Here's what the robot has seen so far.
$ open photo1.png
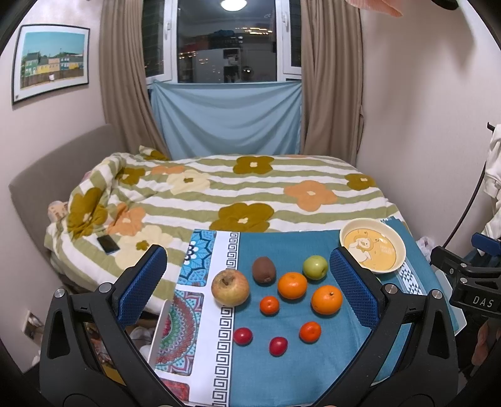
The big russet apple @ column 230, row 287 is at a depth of 0.306 metres.
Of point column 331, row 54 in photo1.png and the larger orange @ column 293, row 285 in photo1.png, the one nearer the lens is the larger orange @ column 293, row 285 in photo1.png.
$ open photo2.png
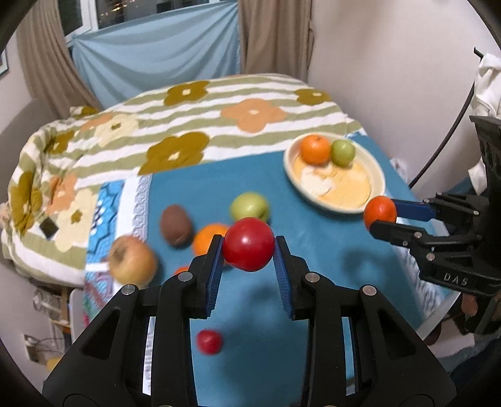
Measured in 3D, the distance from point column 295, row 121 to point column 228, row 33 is 0.993 metres.
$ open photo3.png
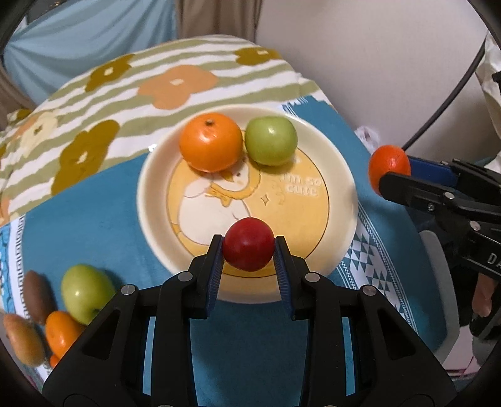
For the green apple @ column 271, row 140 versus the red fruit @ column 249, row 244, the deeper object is the green apple.
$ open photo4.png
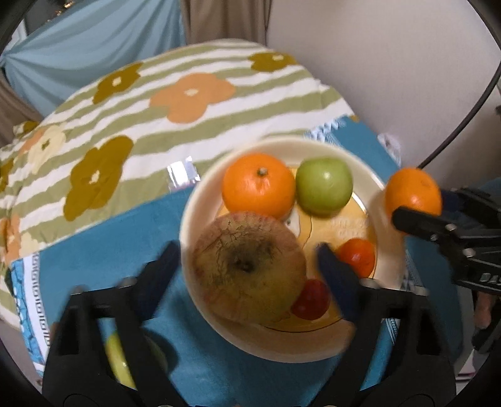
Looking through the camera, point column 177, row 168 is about 0.433 metres away.
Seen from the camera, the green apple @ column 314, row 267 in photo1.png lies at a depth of 0.356 metres.
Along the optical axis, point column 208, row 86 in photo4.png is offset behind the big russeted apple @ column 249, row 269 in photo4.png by 0.497 metres.
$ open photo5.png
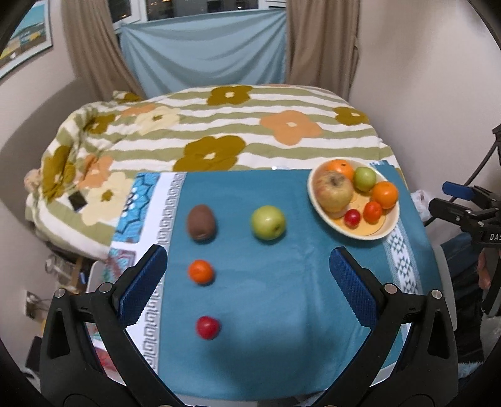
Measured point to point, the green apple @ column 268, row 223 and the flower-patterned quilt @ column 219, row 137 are 0.598 metres apart.
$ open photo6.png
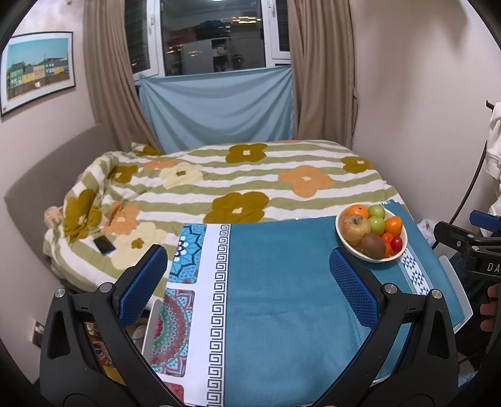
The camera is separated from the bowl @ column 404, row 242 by 0.336 metres.
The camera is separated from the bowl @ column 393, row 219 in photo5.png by 0.288 metres.
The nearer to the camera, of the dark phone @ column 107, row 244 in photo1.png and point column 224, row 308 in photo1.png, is point column 224, row 308 in photo1.png.
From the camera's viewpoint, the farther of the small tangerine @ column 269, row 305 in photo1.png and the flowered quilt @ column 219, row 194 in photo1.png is the flowered quilt.
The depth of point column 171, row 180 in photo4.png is 0.414 metres.
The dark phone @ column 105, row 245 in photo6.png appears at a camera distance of 0.658 metres.
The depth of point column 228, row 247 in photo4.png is 0.099 metres.
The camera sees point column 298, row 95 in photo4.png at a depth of 0.552 metres.
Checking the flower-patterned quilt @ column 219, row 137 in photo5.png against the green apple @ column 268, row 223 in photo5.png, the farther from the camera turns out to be the flower-patterned quilt.
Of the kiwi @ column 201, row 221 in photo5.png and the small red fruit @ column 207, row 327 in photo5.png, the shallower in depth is the small red fruit.
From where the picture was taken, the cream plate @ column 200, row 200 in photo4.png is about 0.153 metres away.
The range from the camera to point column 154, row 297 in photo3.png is 0.067 metres.
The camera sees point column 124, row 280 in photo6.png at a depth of 0.069 metres.
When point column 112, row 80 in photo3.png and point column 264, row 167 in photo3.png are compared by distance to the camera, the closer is point column 264, row 167 in photo3.png.
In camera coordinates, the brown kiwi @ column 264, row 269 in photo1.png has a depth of 0.369 metres.
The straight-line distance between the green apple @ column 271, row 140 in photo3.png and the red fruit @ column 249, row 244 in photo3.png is 0.103 metres.
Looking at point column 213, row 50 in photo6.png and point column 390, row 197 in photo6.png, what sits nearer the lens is point column 390, row 197 in photo6.png.
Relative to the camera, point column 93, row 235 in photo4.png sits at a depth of 0.165 metres.
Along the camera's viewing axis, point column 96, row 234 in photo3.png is 0.153 metres out.
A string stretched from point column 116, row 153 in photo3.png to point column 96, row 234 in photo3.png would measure 0.340 metres.
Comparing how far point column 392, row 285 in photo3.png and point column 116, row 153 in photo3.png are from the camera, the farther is point column 116, row 153 in photo3.png.
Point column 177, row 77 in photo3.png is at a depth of 0.591 metres.
